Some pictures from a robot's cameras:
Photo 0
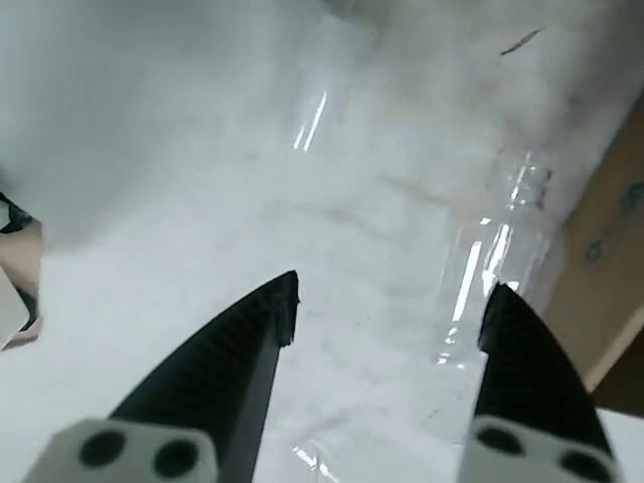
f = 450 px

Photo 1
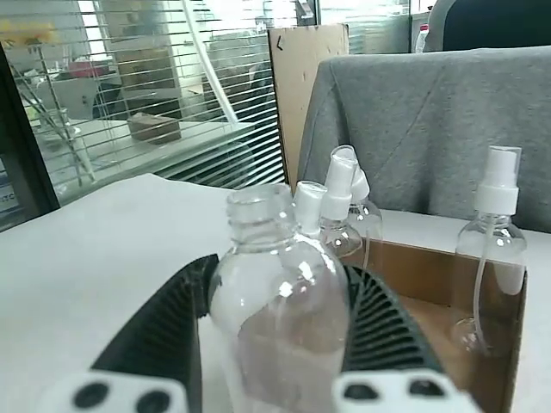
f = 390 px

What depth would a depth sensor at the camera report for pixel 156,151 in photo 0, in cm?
Approximately 17.6 centimetres.
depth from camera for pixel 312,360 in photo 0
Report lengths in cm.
21.8 centimetres.
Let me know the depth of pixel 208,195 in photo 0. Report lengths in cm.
Roughly 18.3 centimetres from the viewpoint.
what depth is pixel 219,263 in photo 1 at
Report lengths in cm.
Estimated at 12.4 centimetres.
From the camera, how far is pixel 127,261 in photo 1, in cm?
About 45.7 centimetres from the camera.
